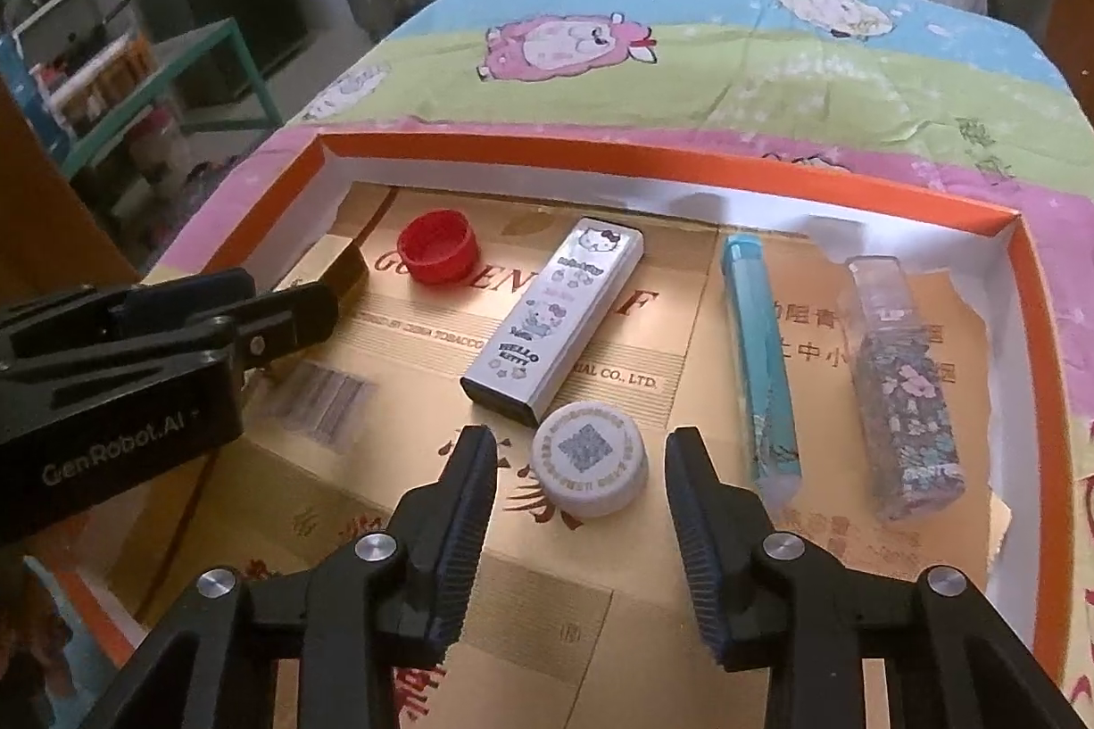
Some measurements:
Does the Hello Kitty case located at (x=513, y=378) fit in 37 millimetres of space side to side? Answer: yes
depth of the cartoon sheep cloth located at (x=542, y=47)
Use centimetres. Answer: 33 centimetres
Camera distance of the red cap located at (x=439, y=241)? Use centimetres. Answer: 21 centimetres
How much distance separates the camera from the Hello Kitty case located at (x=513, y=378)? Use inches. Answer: 6 inches
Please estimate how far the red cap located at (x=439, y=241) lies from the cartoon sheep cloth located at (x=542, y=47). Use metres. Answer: 0.19 metres
